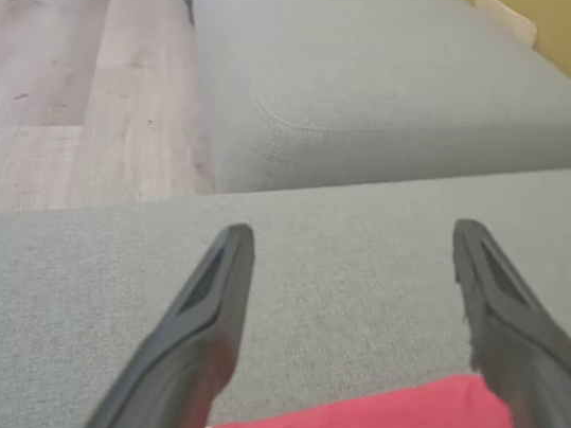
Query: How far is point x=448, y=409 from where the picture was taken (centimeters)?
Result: 25.2 cm
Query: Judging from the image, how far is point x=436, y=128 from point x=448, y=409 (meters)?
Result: 0.458 m
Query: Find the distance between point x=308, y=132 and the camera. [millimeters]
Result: 622 mm
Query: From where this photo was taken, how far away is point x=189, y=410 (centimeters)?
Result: 7.3 cm
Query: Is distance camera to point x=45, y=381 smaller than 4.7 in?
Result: No
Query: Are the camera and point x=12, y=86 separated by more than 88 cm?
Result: Yes
